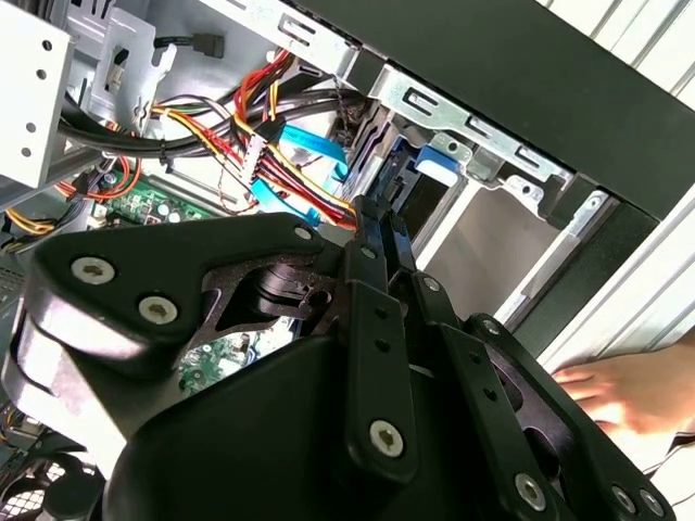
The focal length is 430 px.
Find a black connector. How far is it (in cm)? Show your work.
Pixel: (209, 43)
Edges: (192, 46), (224, 46)
Span in the image = 224 - 192 = 32 px
Actual span ≈ 2.0 cm
Distance from the camera = focal length × actual span / span in the image = 430 × 2.0 / 32 = 26.9 cm
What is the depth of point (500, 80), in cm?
13.9
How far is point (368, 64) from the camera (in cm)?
14.1
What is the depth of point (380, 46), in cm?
13.4
